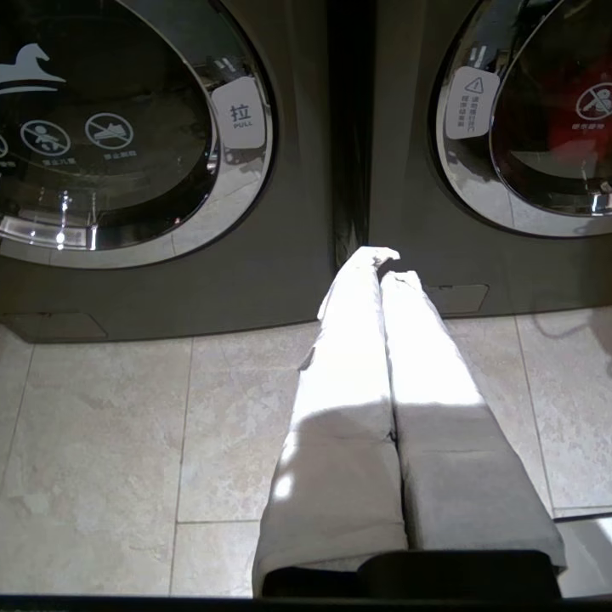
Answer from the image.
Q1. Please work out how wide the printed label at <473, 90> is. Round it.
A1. 2 in

